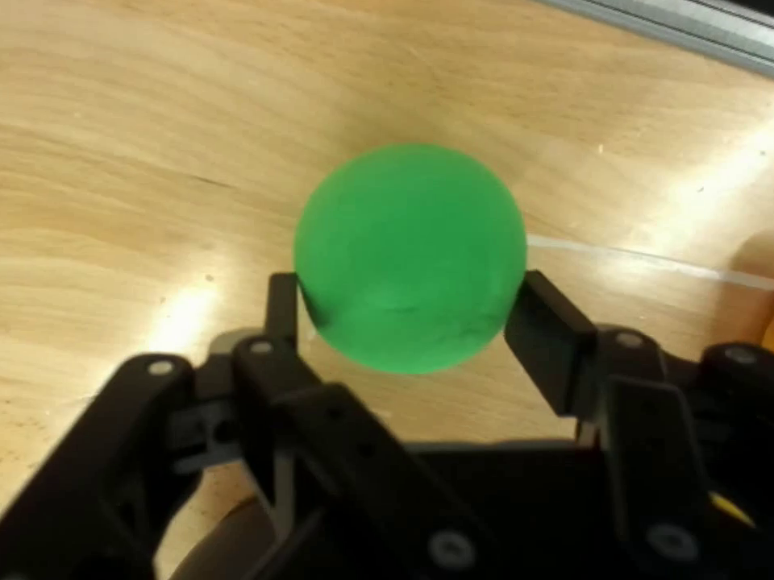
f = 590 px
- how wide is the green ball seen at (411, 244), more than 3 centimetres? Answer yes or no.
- Yes.
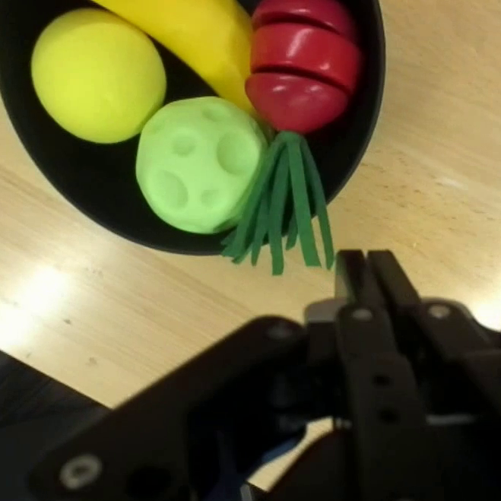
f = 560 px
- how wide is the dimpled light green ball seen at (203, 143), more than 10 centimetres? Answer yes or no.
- No.
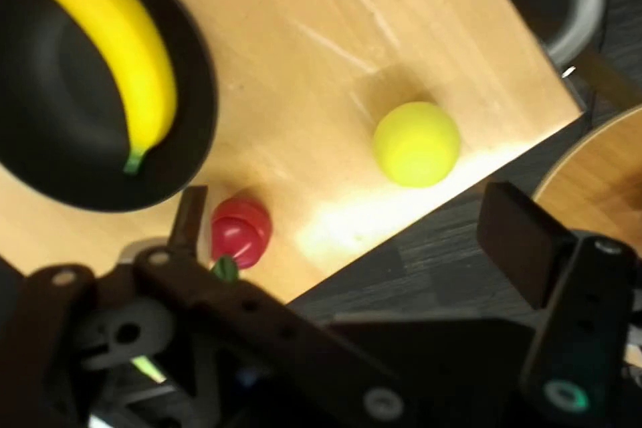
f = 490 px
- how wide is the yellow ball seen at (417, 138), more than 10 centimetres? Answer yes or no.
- No.
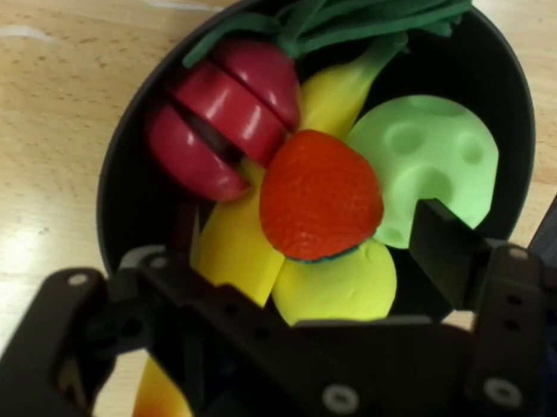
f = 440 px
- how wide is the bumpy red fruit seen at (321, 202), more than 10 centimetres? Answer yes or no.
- No.
